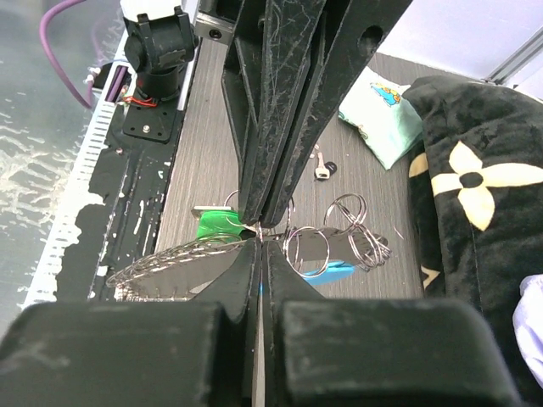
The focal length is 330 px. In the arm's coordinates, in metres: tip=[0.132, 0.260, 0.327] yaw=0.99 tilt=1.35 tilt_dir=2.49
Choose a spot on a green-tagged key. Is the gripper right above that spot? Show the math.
Green-tagged key: pixel (217, 225)
Spot straight below the gripper: (262, 247)
Error right in the picture ≈ -0.019 m
Error up in the picture ≈ 0.014 m
Picture right, in the arm's axes = (cos(yaw), sin(yaw)) = (cos(0.99), sin(0.99)) = (0.549, 0.836)
Picture up, in the arm's axes = (-sin(yaw), cos(yaw)) = (-0.836, 0.549)
Move = error right × picture right + error up × picture up = -0.019 × (0.549, 0.836) + 0.014 × (-0.836, 0.549) = (-0.022, -0.008) m
Target = tip + move = (0.132, 0.260) + (-0.022, -0.008) = (0.110, 0.252) m
Length of the move = √((-0.022)² + (-0.008)²) = 0.023 m
Lined up (within 0.02 m)? 0.023 ≥ 0.02, so no
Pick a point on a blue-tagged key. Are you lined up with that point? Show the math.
Blue-tagged key: pixel (328, 273)
Spot straight below the gripper: (262, 247)
Error right in the picture ≈ 0.038 m
Error up in the picture ≈ -0.006 m
Picture right, in the arm's axes = (cos(yaw), sin(yaw)) = (cos(0.99), sin(0.99)) = (0.549, 0.836)
Picture up, in the arm's axes = (-sin(yaw), cos(yaw)) = (-0.836, 0.549)
Move = error right × picture right + error up × picture up = 0.038 × (0.549, 0.836) + (-0.006) × (-0.836, 0.549) = (0.026, 0.028) m
Target = tip + move = (0.132, 0.260) + (0.026, 0.028) = (0.158, 0.288) m
Length of the move = √(0.026² + 0.028²) = 0.038 m
Lined up (within 0.02 m)? 0.038 ≥ 0.02, so no
